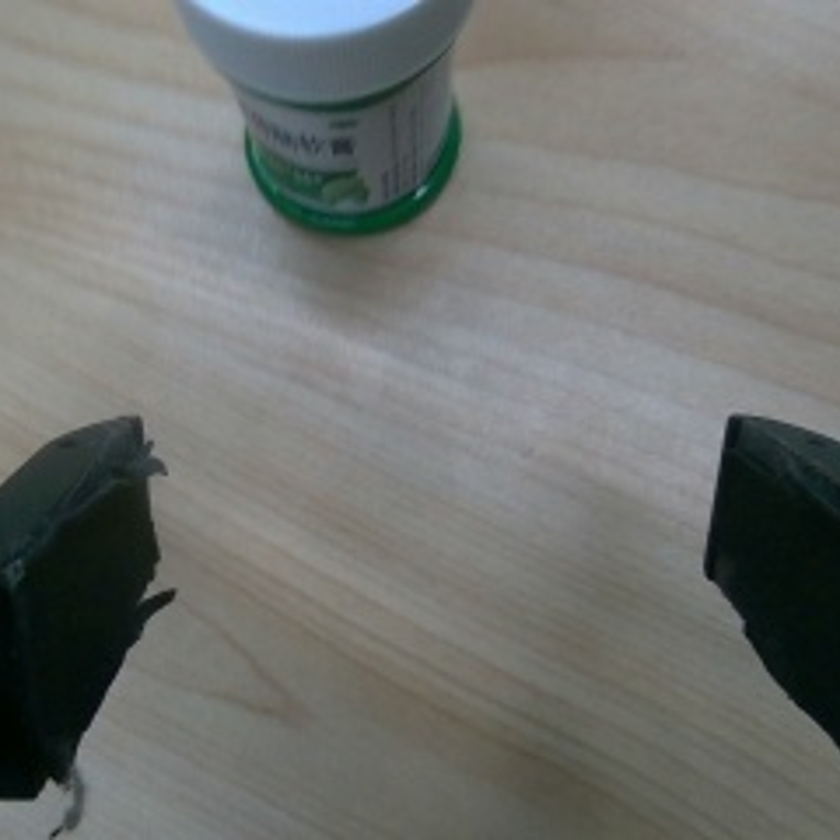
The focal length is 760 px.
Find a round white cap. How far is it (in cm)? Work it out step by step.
Pixel: (306, 50)
Opposite edges: (204, 52), (442, 52)
Size in pixels = 442 − 204 = 238 px
True size ≈ 2.9 cm
Distance from the camera = focal length × true size / size in pixels = 760 × 2.9 / 238 = 9.3 cm
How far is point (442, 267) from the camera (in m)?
0.14
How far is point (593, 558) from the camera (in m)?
0.12
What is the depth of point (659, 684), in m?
0.12
